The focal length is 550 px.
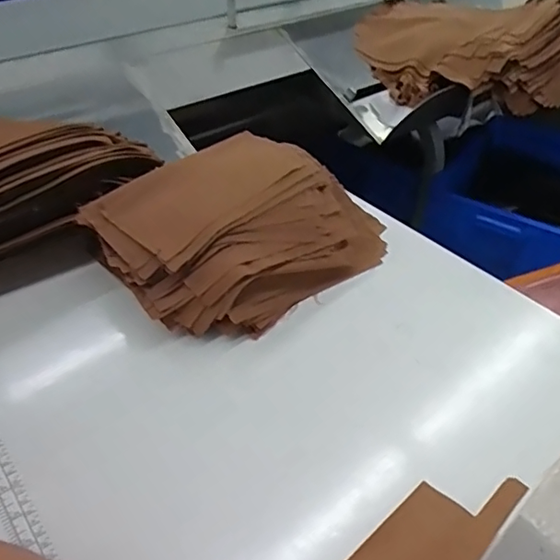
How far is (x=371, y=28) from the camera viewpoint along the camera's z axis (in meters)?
1.18

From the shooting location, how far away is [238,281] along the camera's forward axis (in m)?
0.52

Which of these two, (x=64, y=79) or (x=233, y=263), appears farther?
(x=64, y=79)

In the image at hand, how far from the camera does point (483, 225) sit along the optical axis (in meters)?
1.19

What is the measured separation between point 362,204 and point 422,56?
58.3 cm

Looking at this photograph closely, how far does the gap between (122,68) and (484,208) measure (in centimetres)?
79.0

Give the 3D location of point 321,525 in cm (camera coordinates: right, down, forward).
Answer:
(4.0, 23.5, 52.4)

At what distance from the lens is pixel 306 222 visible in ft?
1.88

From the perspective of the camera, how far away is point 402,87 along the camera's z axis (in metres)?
1.08

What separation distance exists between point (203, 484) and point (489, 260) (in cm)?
86.7

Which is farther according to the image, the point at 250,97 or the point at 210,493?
the point at 250,97

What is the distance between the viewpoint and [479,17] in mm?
1093

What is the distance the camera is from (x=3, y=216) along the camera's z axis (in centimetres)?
54.4

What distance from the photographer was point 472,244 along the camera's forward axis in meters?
1.18

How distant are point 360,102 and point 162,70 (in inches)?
15.32

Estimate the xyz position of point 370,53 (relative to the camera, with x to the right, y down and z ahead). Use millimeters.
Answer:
(195, -486, 1171)

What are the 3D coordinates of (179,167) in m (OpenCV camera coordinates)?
(-0.109, -0.122, 0.592)

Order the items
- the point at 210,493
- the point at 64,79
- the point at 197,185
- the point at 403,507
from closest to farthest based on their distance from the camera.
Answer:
the point at 403,507, the point at 210,493, the point at 197,185, the point at 64,79

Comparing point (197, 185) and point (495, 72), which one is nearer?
point (197, 185)

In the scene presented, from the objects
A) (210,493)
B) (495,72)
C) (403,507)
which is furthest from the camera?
(495,72)

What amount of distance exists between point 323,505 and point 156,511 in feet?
0.52

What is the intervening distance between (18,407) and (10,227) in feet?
0.63

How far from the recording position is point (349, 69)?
115.5cm
